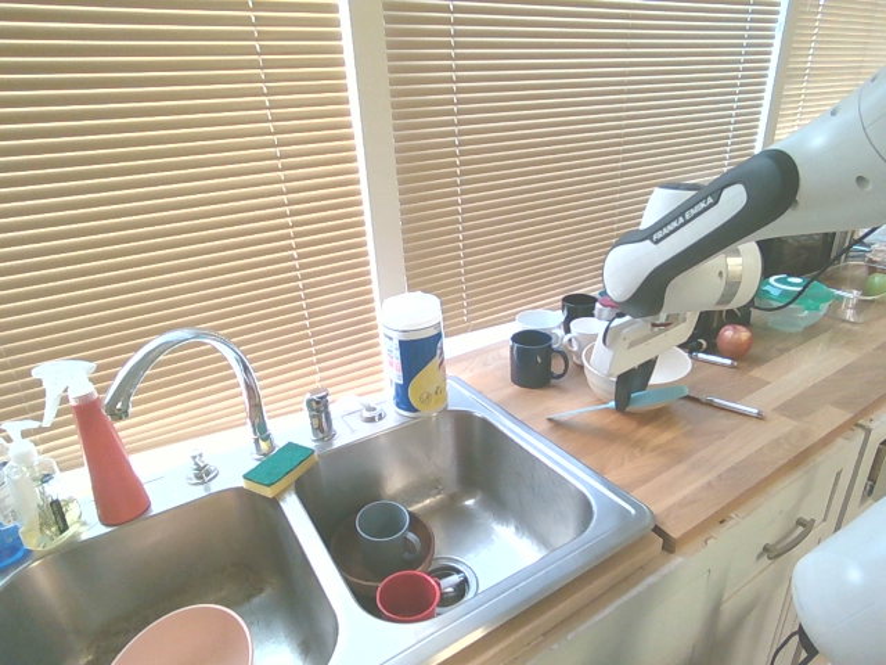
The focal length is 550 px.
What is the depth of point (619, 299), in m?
0.624
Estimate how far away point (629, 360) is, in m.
0.767
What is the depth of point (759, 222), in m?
0.468
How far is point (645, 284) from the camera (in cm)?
58.7
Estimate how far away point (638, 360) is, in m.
0.784
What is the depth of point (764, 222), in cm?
46.7
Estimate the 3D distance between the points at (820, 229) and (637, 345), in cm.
32.0
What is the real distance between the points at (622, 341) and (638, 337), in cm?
4.3
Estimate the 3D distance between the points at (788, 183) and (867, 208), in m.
0.059
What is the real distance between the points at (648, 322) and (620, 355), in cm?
6.1
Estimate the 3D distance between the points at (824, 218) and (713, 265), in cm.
15.7
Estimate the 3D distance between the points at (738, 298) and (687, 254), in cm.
14.2
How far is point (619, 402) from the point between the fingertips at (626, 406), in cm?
2.2
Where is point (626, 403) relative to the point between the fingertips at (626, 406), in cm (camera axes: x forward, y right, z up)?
-2.6, -0.9, 0.8
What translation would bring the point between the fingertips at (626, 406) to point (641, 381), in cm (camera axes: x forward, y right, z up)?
-2.6, 1.5, 4.2
